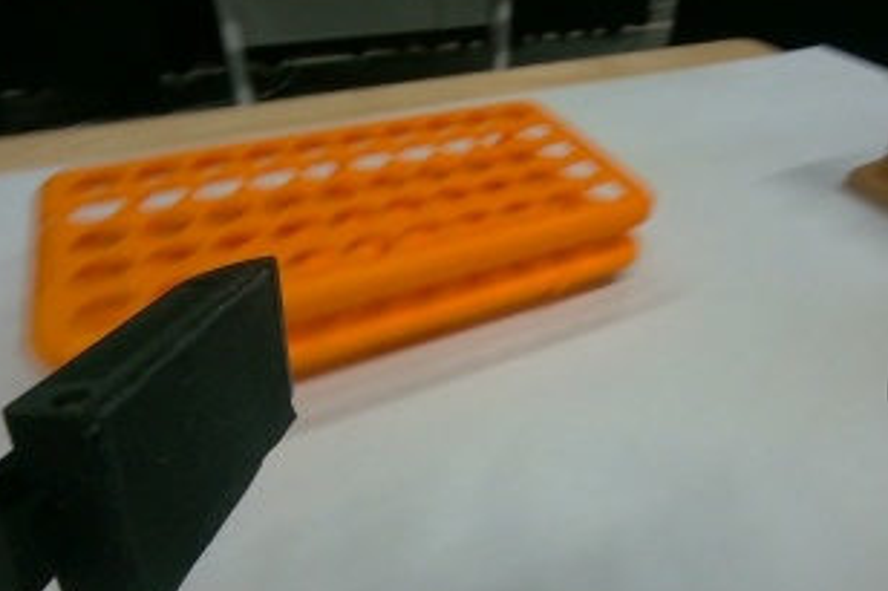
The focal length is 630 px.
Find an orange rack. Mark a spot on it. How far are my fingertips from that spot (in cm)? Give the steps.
Where the fingertips would meet: pixel (588, 297), depth ≈ 11.2 cm
Orange rack: pixel (338, 220), depth ≈ 26.2 cm
Ahead = object depth − fingertip depth = 26.2 − 11.2 = 15.0 cm
Right of the fingertips ≈ -9.0 cm
Down from the fingertips ≈ -2.3 cm
Total distance = √(ahead² + right² + down²) = √(15.0² + (-9.0)² + (-2.3)²) = 17.6 cm
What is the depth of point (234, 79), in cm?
158.0
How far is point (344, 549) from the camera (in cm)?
19.4
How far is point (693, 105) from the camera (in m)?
0.51
